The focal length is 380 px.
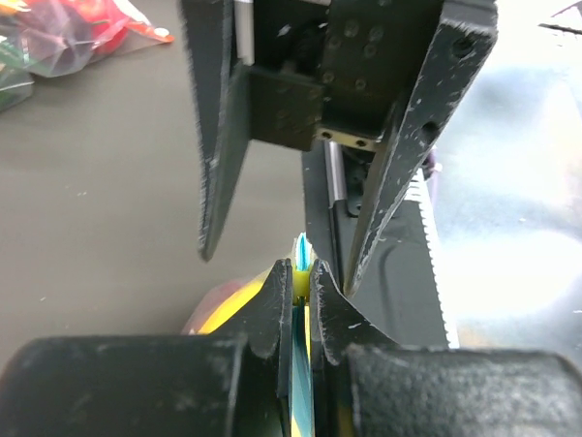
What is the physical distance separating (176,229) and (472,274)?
35.4 centimetres

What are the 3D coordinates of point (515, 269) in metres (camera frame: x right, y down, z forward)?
(0.290, 0.066, 0.478)

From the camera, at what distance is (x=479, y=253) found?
18.73 inches

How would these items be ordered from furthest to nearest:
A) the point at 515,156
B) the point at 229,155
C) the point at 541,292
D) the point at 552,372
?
the point at 515,156 → the point at 541,292 → the point at 229,155 → the point at 552,372

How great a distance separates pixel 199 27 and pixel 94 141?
0.335m

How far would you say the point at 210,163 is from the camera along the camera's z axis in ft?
0.538

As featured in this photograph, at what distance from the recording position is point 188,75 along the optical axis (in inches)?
19.35

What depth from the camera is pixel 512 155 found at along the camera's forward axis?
1.861 feet

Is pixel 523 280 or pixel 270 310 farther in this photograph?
pixel 523 280

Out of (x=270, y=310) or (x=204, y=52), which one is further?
(x=204, y=52)

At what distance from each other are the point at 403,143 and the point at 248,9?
0.081 m

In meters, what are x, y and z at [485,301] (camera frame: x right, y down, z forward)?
(0.235, 0.101, 0.448)

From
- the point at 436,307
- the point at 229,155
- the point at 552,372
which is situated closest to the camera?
the point at 552,372

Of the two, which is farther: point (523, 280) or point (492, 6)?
point (523, 280)

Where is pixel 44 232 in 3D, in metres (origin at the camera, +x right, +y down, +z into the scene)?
(-0.241, 0.013, 0.370)

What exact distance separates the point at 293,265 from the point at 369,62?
9.0cm

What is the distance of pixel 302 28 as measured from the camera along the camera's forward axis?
16.2 cm

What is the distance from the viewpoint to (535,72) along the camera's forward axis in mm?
675

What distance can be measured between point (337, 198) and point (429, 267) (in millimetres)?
138

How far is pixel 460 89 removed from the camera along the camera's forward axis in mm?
137

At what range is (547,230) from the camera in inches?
20.44

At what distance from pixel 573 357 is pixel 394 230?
26.5cm

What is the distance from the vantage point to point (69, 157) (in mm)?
408
